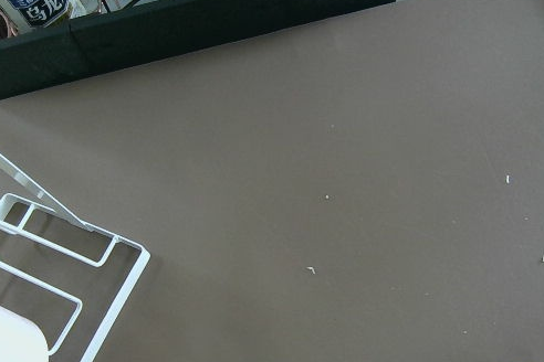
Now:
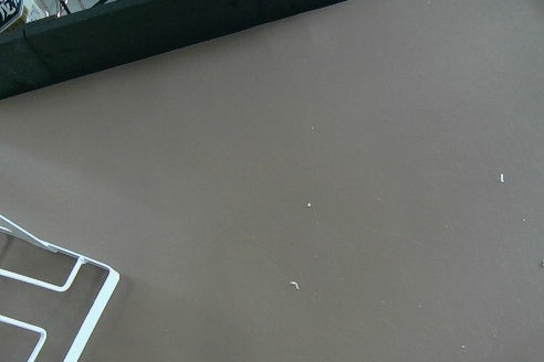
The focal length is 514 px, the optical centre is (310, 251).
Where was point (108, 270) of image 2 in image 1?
[140, 250]
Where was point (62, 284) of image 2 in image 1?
[98, 259]
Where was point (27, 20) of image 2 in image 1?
[71, 16]
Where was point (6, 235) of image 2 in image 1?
[46, 214]
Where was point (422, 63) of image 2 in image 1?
[437, 69]
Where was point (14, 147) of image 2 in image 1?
[55, 133]
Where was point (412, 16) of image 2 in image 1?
[430, 24]
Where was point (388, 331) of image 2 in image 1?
[396, 315]
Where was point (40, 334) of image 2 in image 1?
[77, 304]
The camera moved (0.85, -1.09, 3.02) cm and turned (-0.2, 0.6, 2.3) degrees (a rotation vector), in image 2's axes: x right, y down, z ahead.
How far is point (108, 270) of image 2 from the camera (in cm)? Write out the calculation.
Same point in image 1: (140, 250)
Lens distortion: small
Without the rotation = (140, 250) rotated by (0.2, -0.6, -2.3) degrees = (134, 255)
Shift in x = 134 - 108 = 26 px
Pixels from centre = 134 - 310 = -176 px
Depth = (focal length * move right - pixels from centre * move ahead) / shift = (514 * 0.85 - (-176) * 3.02) / 26 = (436.9 - (-531.52)) / 26 = 968.42 / 26 = 37.2 cm
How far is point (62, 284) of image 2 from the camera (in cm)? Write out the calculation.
Same point in image 1: (98, 259)
Lens distortion: small
Without the rotation = (98, 259) rotated by (0.2, -0.6, -2.3) degrees = (92, 266)
Shift in x = 92 - 62 = 30 px
Pixels from centre = 92 - 310 = -218 px
Depth = (focal length * move right - pixels from centre * move ahead) / shift = (514 * 0.85 - (-218) * 3.02) / 30 = (436.9 - (-658.36)) / 30 = 1095.26 / 30 = 36.5 cm
